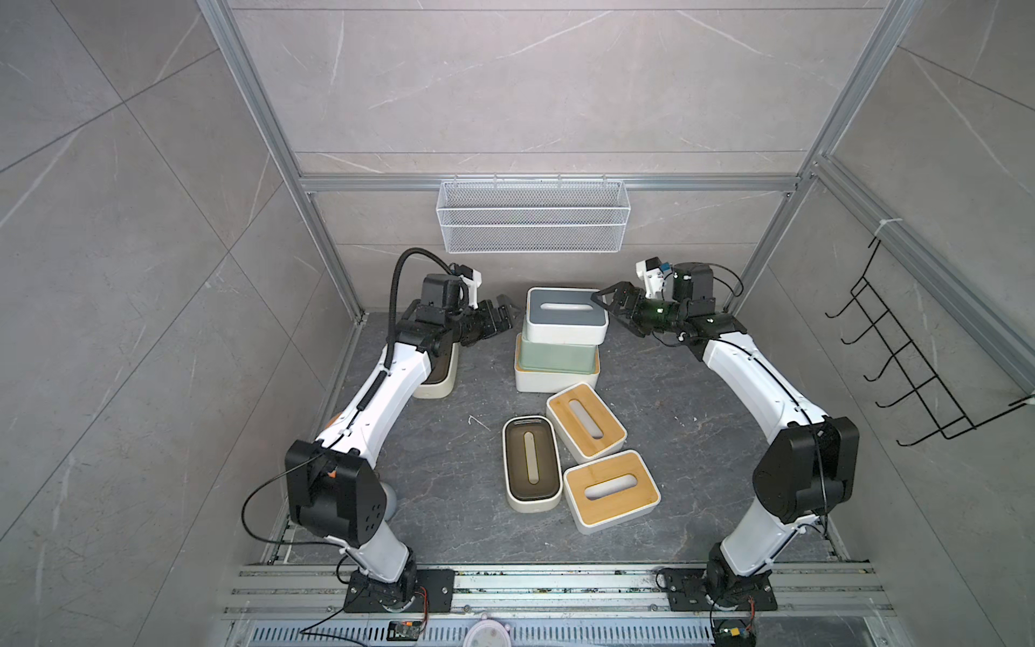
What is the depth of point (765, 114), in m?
0.84
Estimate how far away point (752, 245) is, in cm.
110.0
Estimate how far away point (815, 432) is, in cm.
49.2
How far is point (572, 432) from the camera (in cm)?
91.3
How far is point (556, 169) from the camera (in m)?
0.93
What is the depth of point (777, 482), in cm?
48.5
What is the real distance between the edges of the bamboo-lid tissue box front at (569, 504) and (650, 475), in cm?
18.8
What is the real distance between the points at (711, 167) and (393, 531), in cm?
108.7
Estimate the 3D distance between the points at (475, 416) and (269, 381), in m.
0.47
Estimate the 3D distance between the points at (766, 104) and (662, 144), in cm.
21.5
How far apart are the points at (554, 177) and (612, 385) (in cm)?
54.8
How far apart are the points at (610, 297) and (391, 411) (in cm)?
45.0
